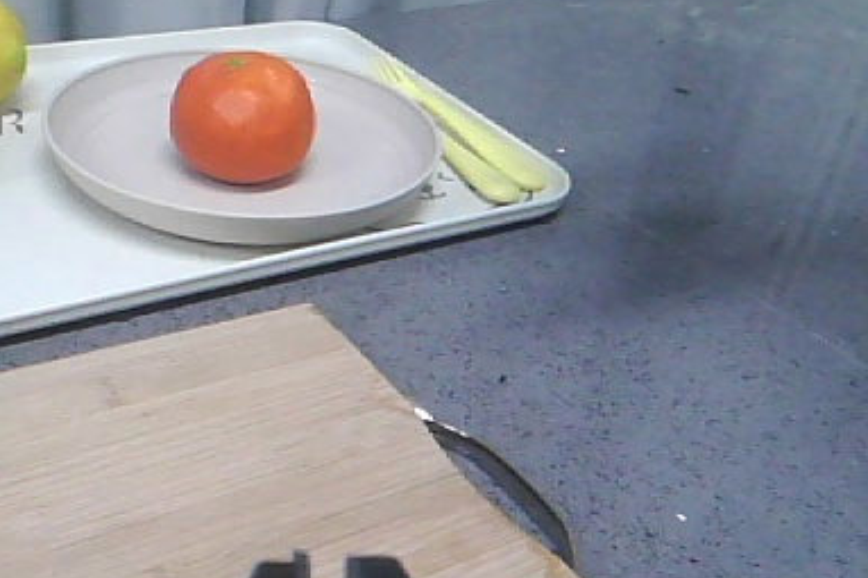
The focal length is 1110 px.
the orange at column 241, row 112 est. width - 7 cm
